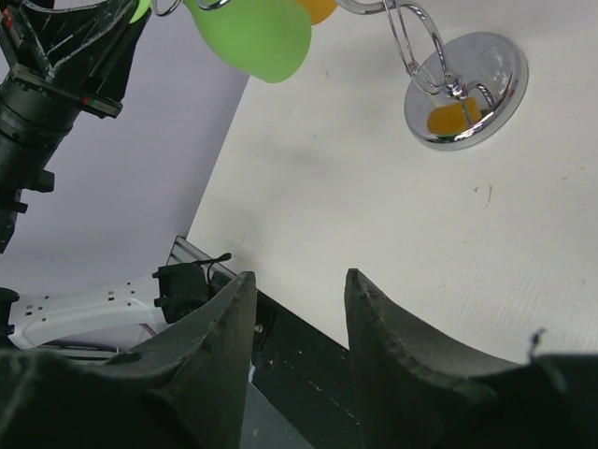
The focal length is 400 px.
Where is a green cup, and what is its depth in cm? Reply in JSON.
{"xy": [255, 32], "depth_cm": 34.5}
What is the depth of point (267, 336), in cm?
62.5
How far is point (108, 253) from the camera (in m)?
0.853
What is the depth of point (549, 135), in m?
0.409
